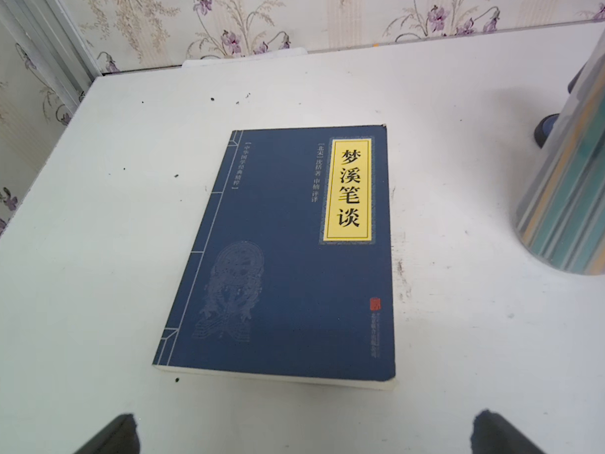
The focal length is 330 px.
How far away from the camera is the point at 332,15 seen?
0.363 m

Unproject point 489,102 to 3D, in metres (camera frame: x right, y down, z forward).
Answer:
(0.157, -0.097, 0.278)

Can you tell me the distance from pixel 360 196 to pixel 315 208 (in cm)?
3.2

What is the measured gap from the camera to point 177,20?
376 mm

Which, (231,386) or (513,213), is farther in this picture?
(513,213)

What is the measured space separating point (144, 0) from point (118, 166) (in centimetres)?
18.5

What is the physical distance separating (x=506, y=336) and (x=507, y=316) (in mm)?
11

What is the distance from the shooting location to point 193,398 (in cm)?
17.4

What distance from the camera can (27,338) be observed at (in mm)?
209

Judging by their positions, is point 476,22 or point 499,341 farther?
point 476,22

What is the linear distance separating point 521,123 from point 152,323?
299 mm

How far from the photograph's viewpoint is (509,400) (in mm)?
152

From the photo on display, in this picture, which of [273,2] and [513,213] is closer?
[513,213]

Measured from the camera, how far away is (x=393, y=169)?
0.818 feet

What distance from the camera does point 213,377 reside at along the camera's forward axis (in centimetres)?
17.9

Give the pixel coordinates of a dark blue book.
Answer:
(287, 268)

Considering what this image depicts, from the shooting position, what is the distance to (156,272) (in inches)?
8.83

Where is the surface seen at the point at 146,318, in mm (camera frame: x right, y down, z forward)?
(-95, 53, 205)
